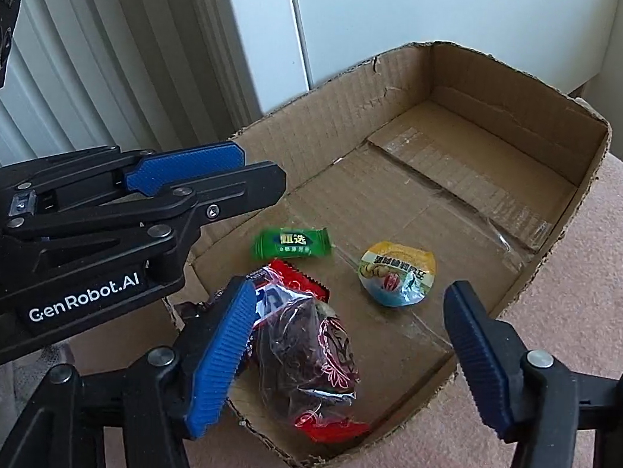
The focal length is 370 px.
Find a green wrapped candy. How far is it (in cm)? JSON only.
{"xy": [290, 243], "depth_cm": 21.3}
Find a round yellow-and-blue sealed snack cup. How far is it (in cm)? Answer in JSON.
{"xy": [398, 273], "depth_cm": 18.7}
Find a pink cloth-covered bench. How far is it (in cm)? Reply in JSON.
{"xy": [612, 292], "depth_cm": 18.1}
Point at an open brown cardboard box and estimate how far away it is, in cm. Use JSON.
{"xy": [470, 150], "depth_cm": 26.7}
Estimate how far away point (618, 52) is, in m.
0.50
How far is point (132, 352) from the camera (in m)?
0.19
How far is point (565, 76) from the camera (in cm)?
48.5
